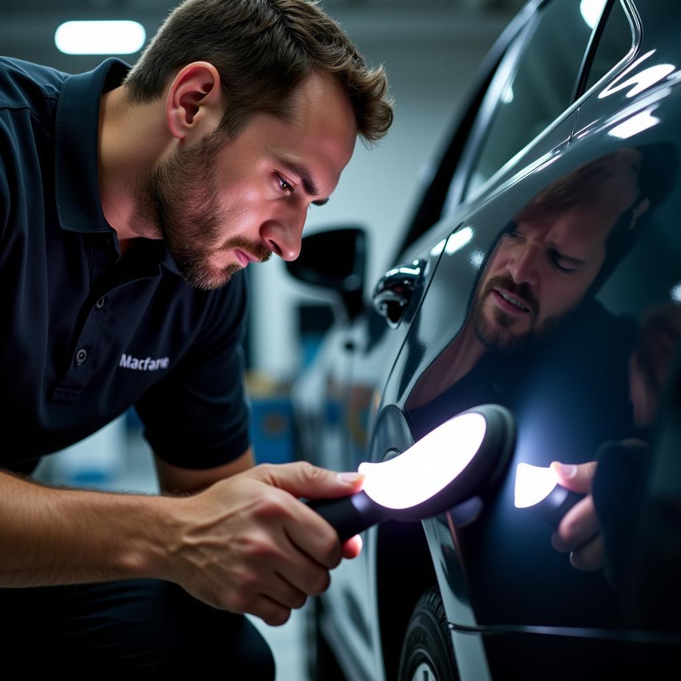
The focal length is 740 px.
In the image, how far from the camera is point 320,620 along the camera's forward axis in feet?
6.77

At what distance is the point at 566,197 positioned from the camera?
2.11ft

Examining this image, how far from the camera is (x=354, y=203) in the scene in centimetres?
773

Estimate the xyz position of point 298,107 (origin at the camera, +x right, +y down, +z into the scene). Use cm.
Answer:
(-7, -37, 116)

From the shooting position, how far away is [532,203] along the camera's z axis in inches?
27.4

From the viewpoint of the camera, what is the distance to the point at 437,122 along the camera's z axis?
25.6 ft

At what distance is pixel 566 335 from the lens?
59 cm

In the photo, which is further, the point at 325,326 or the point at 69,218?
the point at 325,326

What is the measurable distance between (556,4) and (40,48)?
7420 millimetres

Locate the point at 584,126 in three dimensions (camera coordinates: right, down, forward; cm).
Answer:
(24, -21, 73)

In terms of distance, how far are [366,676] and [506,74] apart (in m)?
1.19

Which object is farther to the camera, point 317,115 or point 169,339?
point 169,339

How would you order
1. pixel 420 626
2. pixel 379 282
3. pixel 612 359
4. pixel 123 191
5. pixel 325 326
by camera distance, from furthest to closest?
pixel 325 326 → pixel 123 191 → pixel 379 282 → pixel 420 626 → pixel 612 359

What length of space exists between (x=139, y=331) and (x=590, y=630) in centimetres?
104

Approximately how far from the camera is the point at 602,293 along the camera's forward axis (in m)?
0.57

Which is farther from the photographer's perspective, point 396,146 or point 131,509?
point 396,146

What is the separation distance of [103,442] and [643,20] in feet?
18.0

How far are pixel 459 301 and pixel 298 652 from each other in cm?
212

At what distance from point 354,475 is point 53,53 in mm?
7890

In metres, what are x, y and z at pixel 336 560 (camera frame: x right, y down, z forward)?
(0.00, 0.22, 0.75)

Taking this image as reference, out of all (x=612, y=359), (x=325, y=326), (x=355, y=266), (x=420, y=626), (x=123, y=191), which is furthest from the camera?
(x=325, y=326)

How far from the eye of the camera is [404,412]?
2.62 feet

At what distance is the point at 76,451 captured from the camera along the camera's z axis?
5.64 meters
